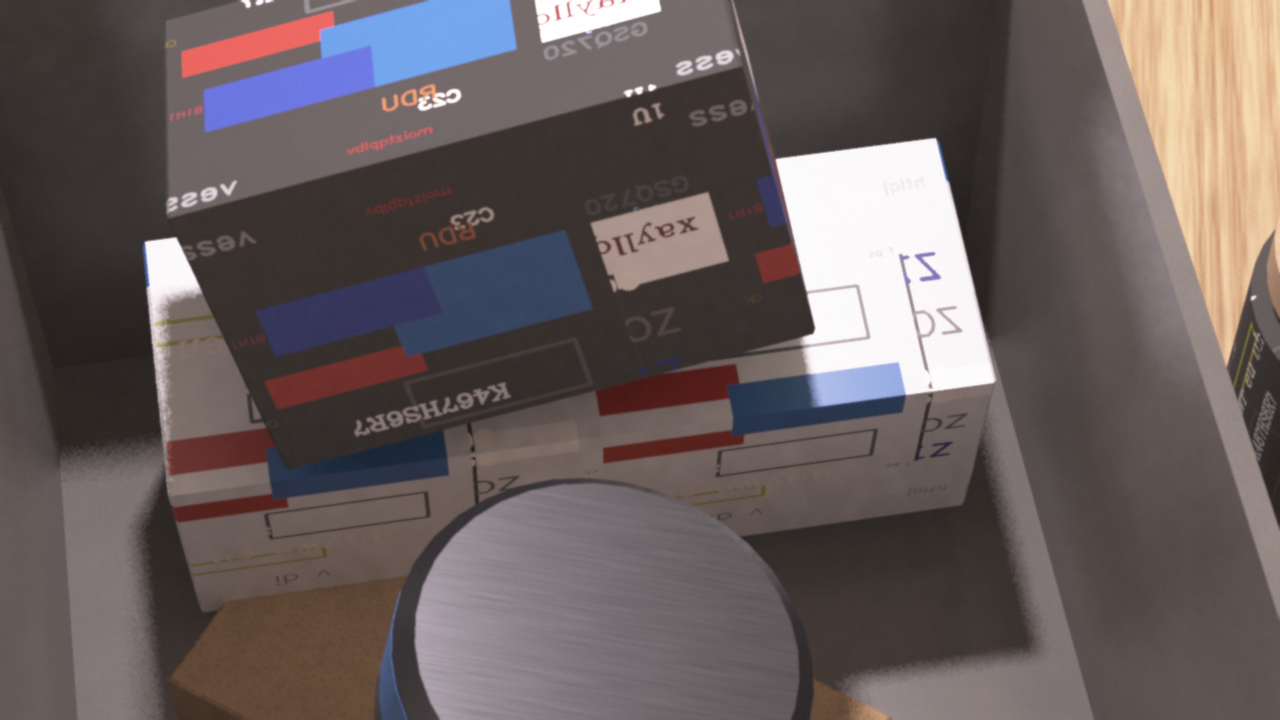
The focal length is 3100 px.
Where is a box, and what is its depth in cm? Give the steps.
Position in the image: (471, 204)
Edge pixels: (185, 255), (761, 107)
Span in the image = √((761 − 185)² + (255 − 107)²) = 595 px
Actual span ≈ 12.3 cm
Distance from the camera = focal length × actual span / span in the image = 3100 × 12.3 / 595 = 64.1 cm
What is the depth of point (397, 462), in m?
0.712
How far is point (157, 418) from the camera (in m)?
0.820
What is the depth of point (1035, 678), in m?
0.776
